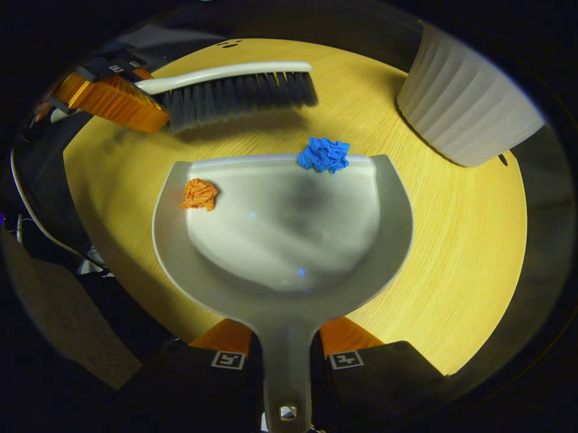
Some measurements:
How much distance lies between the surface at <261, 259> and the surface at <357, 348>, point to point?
11.1cm

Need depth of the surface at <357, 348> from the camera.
7.2cm

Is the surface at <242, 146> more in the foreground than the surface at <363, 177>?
nope

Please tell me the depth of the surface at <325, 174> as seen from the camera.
17.6cm

